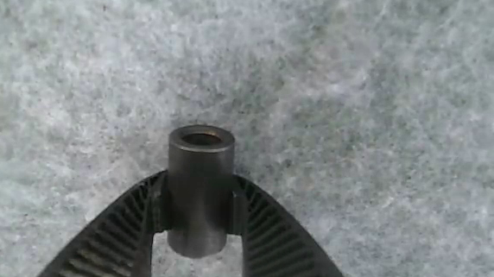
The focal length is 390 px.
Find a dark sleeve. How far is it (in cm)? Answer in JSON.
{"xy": [199, 173], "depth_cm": 10.7}
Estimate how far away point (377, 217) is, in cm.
13.7
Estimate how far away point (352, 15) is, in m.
0.12
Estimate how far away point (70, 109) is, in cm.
12.5
